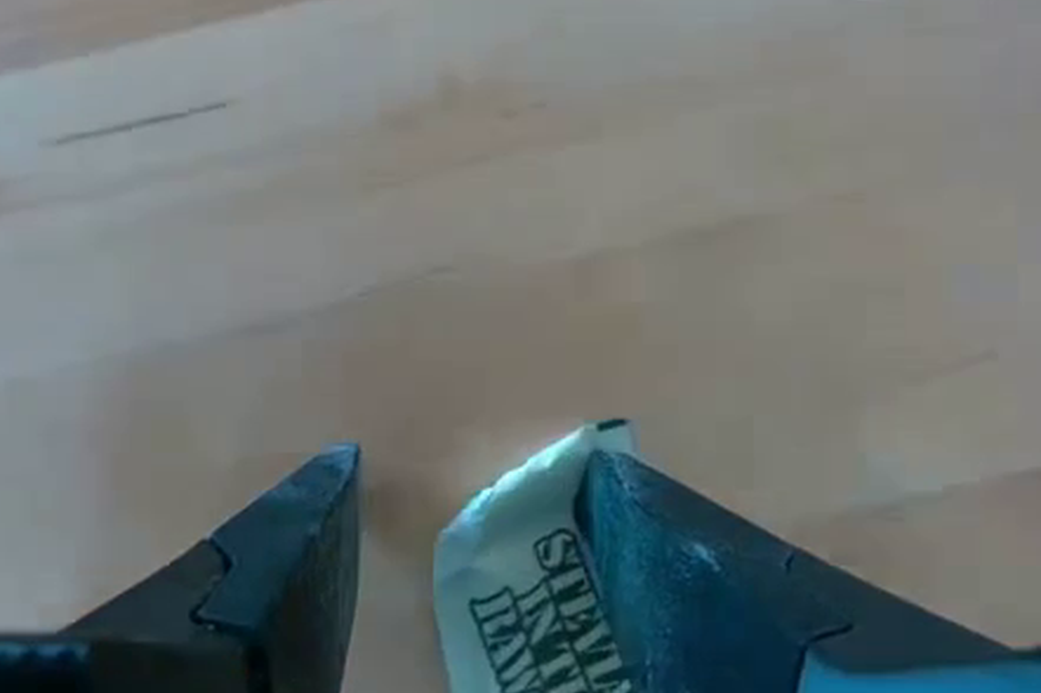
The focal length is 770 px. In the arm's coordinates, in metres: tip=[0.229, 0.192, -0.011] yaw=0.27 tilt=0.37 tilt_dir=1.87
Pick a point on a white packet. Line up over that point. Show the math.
White packet: pixel (542, 691)
Where the gripper would land: (490, 490)
Gap right in the image ≈ 0.007 m
Gap up in the image ≈ -0.025 m
Image right, in the arm's axes = (cos(yaw), sin(yaw)) = (cos(0.27), sin(0.27)) = (0.964, 0.267)
Image up, in the arm's axes = (-sin(yaw), cos(yaw)) = (-0.267, 0.964)
Move = gap right × image right + gap up × image up = 0.007 × (0.964, 0.267) + (-0.025) × (-0.267, 0.964) = (0.013, -0.022) m
New position = tip + move = (0.229, 0.192) + (0.013, -0.022) = (0.242, 0.170) m
Length of the move = √(0.013² + (-0.022)²) = 0.026 m
Lined up before the move (within 0.02 m)? 0.026 ≥ 0.02, so no
